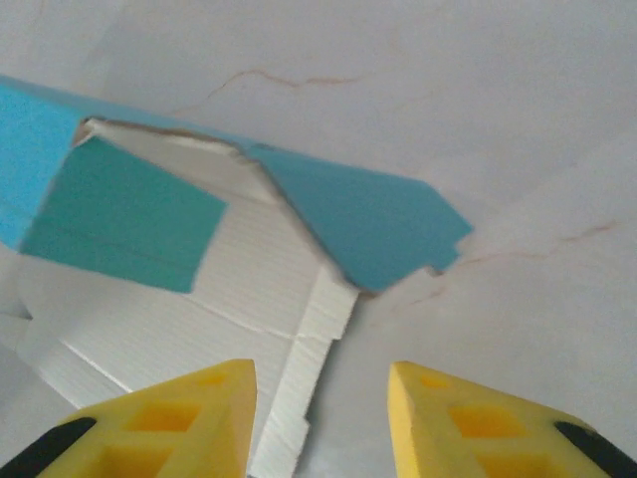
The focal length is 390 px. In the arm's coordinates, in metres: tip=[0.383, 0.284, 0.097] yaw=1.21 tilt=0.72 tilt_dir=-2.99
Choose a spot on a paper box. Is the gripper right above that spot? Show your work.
Paper box: at (286, 278)
Going straight down, the gripper lands at: (396, 342)
Error right in the picture ~ -0.053 m
Error up in the picture ~ 0.028 m
Picture right, in the arm's axes = (cos(yaw), sin(yaw)) = (cos(1.21), sin(1.21)) = (0.353, 0.936)
Picture up, in the arm's axes = (-sin(yaw), cos(yaw)) = (-0.936, 0.353)
Move = error right * picture right + error up * picture up = -0.053 * (0.353, 0.936) + 0.028 * (-0.936, 0.353) = (-0.045, -0.040) m
Goal = tip + move = (0.383, 0.284) + (-0.045, -0.040) = (0.338, 0.244) m
Distance to move = sqrt((-0.045)**2 + (-0.040)**2) = 0.060 m
Lined up (within 0.02 m)? 0.060 >= 0.02, so no
